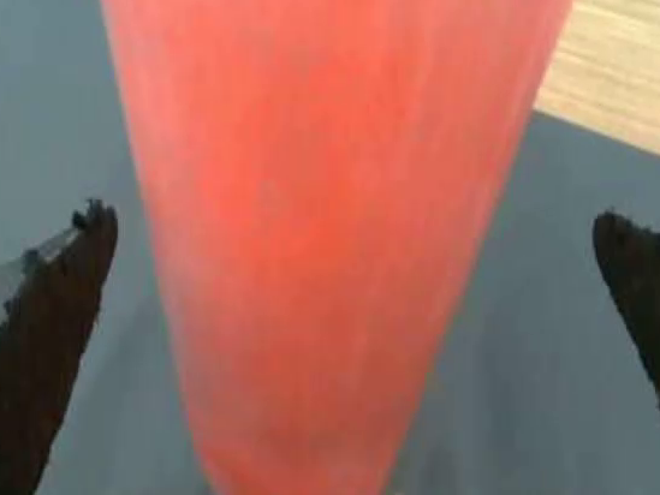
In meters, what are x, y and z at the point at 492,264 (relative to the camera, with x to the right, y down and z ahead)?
(0.050, 0.004, 0.183)

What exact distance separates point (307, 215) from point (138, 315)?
0.108 m

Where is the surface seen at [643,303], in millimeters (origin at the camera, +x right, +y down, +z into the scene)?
(59, 8, 111)

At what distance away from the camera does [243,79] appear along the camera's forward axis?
6.3 cm

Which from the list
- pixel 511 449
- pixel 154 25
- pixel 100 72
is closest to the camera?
pixel 154 25

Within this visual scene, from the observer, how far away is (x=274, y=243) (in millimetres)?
77

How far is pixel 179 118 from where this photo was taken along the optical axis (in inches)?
2.79

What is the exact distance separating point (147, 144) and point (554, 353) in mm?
127

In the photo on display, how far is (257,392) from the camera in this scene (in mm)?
101

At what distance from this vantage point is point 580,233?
0.192 m

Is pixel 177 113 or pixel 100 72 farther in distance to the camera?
pixel 100 72

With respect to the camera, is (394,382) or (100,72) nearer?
(394,382)

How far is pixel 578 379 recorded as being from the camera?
0.162 metres

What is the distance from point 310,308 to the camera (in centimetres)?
8.5

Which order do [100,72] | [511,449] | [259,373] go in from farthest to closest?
1. [100,72]
2. [511,449]
3. [259,373]

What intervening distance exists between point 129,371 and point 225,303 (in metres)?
0.079

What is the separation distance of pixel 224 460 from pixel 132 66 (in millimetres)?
73

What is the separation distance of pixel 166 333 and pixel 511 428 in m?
0.095

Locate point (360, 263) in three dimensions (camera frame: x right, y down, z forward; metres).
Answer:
(0.004, 0.002, 0.081)

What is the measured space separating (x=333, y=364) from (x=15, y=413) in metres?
0.049

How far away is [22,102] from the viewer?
0.209m

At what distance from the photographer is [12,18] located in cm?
23.4
